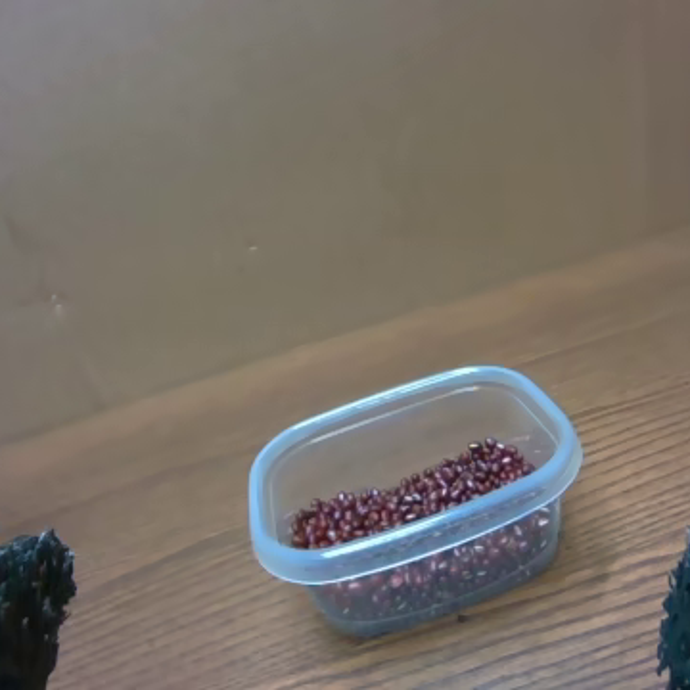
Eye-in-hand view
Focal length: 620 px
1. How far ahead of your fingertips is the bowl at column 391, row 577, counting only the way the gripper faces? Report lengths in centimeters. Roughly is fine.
13cm
